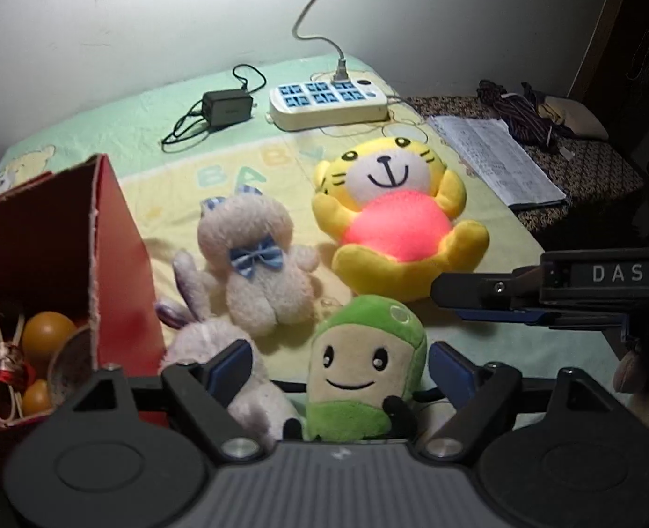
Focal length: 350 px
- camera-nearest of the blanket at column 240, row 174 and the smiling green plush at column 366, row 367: smiling green plush
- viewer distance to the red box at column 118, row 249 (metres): 0.207
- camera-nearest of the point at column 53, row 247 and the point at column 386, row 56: point at column 53, row 247
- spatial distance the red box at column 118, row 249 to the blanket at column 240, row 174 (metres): 0.212
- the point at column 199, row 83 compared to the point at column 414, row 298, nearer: point at column 414, row 298
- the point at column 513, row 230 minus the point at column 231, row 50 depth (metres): -0.187
